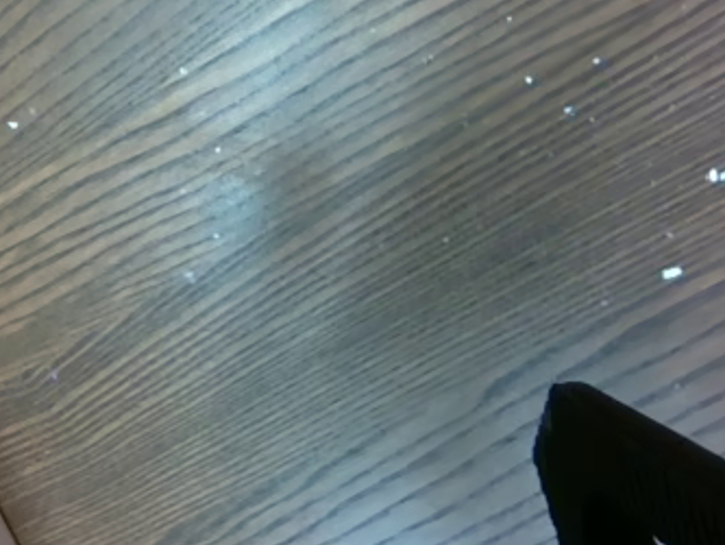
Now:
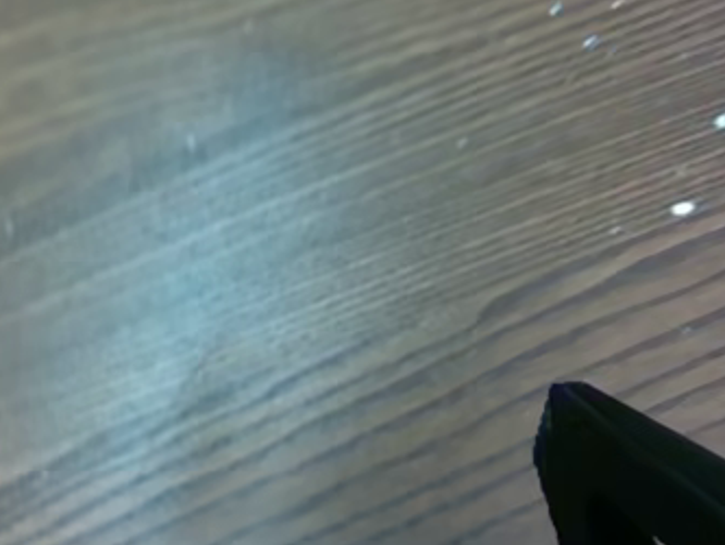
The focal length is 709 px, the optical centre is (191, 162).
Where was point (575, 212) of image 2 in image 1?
[565, 290]
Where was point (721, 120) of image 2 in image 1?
[713, 174]
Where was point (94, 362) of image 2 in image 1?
[157, 476]
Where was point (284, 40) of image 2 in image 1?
[257, 159]
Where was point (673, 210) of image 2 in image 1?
[663, 275]
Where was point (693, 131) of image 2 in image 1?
[682, 191]
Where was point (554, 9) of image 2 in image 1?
[528, 79]
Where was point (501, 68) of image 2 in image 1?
[479, 154]
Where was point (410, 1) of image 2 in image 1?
[376, 94]
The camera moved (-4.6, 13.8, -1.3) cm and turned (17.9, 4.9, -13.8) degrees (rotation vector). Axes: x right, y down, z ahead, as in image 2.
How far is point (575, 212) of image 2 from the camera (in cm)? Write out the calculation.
Match in image 1: (565, 290)
Lens distortion: small
Corrected for the turn = (565, 290) rotated by (-17.9, -4.9, 13.8) degrees = (462, 620)
Parallax in y = 620 - 212 = 408 px
Pixels from centre = 620 - 162 = 458 px
Depth = (focal length * move down - pixels from centre * move ahead) / parallax = (709 * 13.8 - 458 * (-1.3)) / 408 = (9784.2 - (-595.4)) / 408 = 10379.6 / 408 = 25.4 cm
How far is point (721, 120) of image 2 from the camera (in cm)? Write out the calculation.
Match in image 1: (713, 174)
Lens distortion: small
Corrected for the turn = (713, 174) rotated by (-17.9, -4.9, 13.8) degrees = (618, 519)
Parallax in y = 519 - 120 = 399 px
Pixels from centre = 519 - 162 = 357 px
Depth = (focal length * move down - pixels from centre * move ahead) / parallax = (709 * 13.8 - 357 * (-1.3)) / 399 = (9784.2 - (-464.1)) / 399 = 10248.3 / 399 = 25.7 cm
